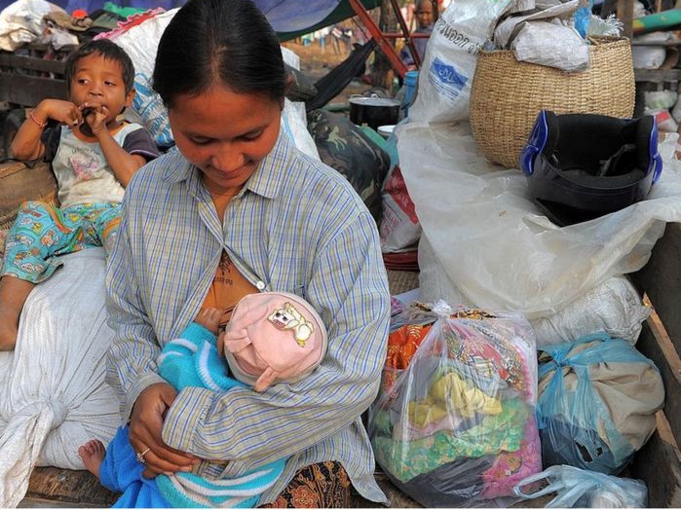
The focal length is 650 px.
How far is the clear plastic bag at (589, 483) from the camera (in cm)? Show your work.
Edge pixels: (514, 487), (645, 486)
True size ≈ 32.4 cm
Size in the image = √((645 - 514)² + (487 - 486)²) = 131 px
Distance from the camera = focal length × true size / size in the image = 650 × 32.4 / 131 = 160.8 cm
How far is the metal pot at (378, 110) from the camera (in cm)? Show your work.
Edge pixels: (349, 112), (400, 112)
True size ≈ 32.0 cm
Size in the image = 400 - 349 = 51 px
Distance from the camera = focal length × true size / size in the image = 650 × 32.0 / 51 = 407.8 cm
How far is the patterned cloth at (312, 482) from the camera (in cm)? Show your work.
Edge pixels: (258, 507), (353, 505)
True size ≈ 20.6 cm
Size in the image = √((353 - 258)² + (507 - 505)²) = 95 px
Distance from the camera = focal length × true size / size in the image = 650 × 20.6 / 95 = 140.9 cm
